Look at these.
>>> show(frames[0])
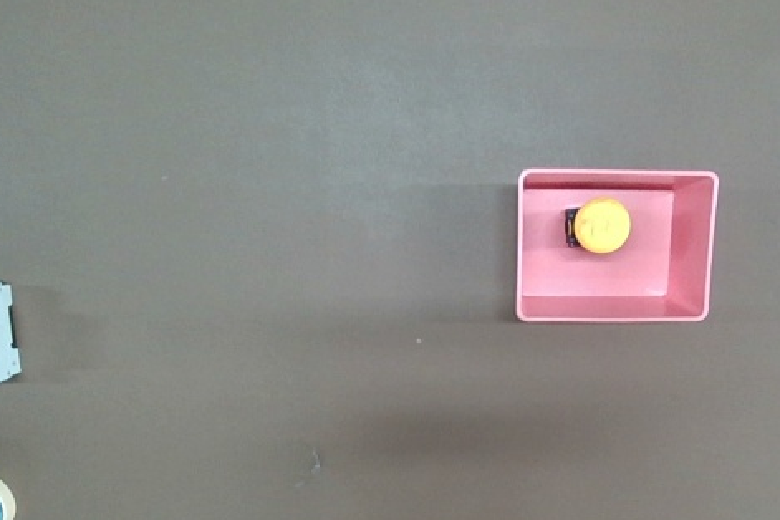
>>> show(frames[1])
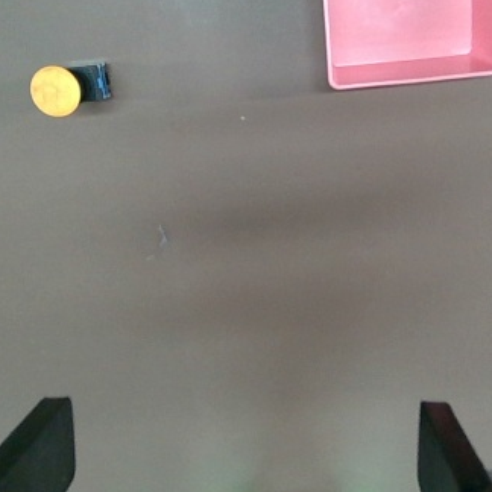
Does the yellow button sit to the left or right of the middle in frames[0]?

Right

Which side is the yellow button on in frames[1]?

Left

